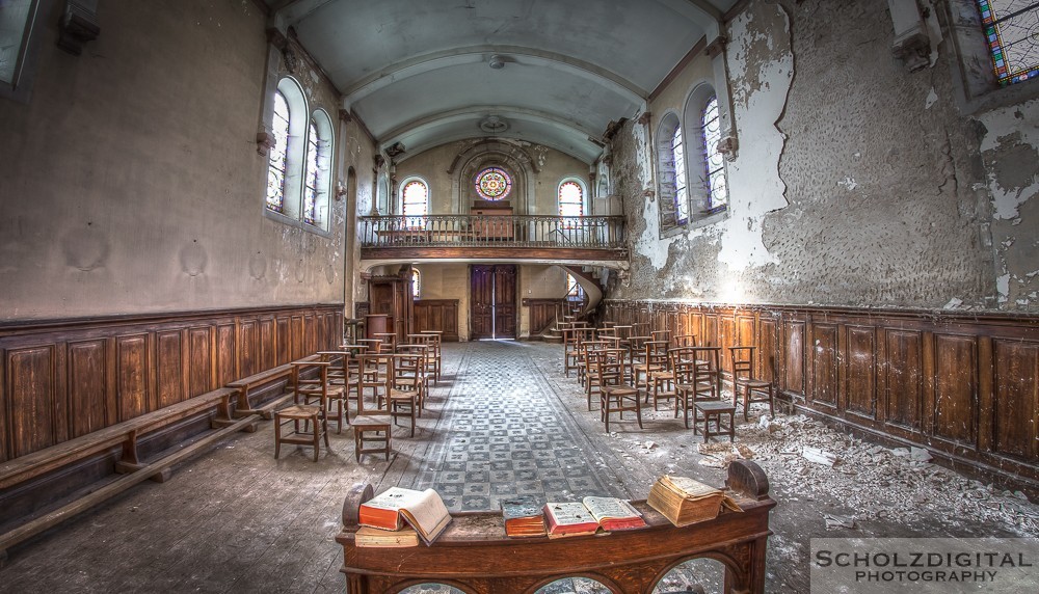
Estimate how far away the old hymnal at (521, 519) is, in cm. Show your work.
Opposite edges: (502, 516), (543, 516)
Actual span ≈ 16.6 cm
Span in pixels = 543 - 502 = 41 px
Focal length ≈ 410 px
Distance from the camera = focal length * actual span / span in pixels = 410 * 16.6 / 41 = 166.0 cm
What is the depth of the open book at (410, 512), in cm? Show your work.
Opposite edges: (360, 504), (445, 527)
Actual span ≈ 34.4 cm
Span in pixels = sqrt((445 - 360)^2 + (527 - 504)^2) = 88 px
Distance from the camera = focal length * actual span / span in pixels = 410 * 34.4 / 88 = 160.3 cm
